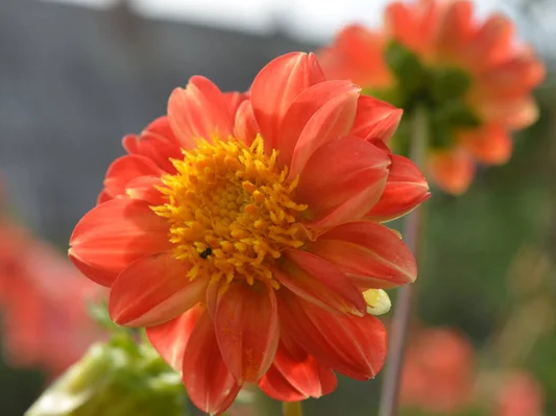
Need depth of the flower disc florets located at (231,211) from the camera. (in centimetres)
28 centimetres
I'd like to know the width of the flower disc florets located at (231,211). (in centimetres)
4 centimetres
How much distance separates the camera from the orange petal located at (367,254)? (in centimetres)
25 centimetres
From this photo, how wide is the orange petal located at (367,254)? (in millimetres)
15 millimetres
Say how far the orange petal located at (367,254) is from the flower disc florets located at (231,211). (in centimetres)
5 centimetres
